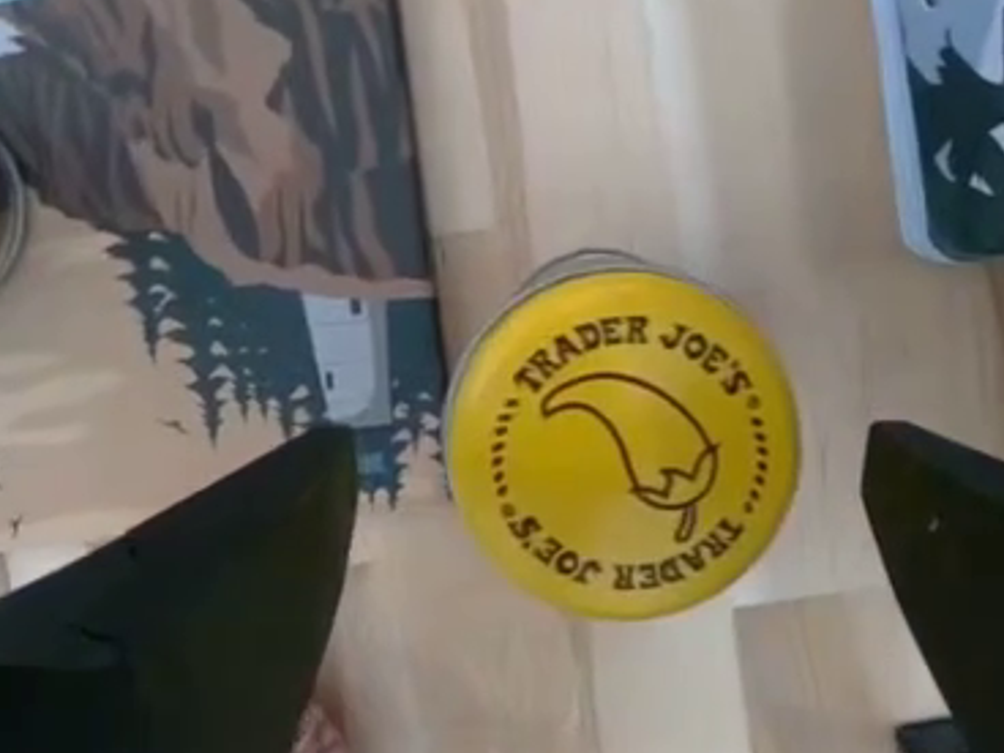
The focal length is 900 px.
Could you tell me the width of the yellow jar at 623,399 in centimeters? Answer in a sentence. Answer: That'd be about 4.9 centimetres.
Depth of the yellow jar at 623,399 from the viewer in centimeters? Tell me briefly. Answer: Somewhere near 12.2 centimetres.
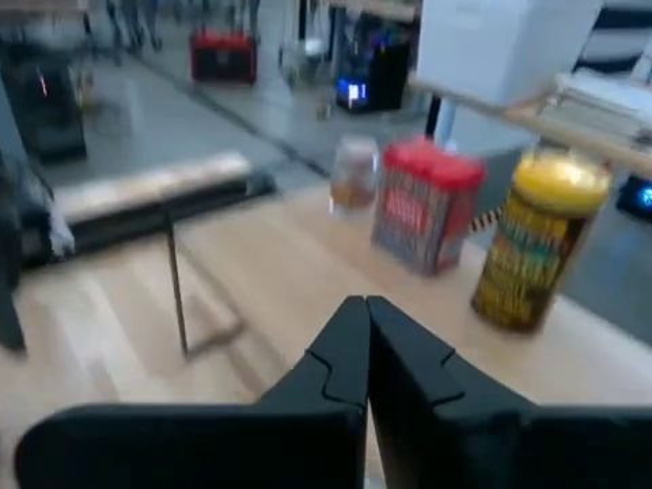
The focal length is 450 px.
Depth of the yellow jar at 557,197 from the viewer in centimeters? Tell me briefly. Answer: Somewhere near 23.0 centimetres.
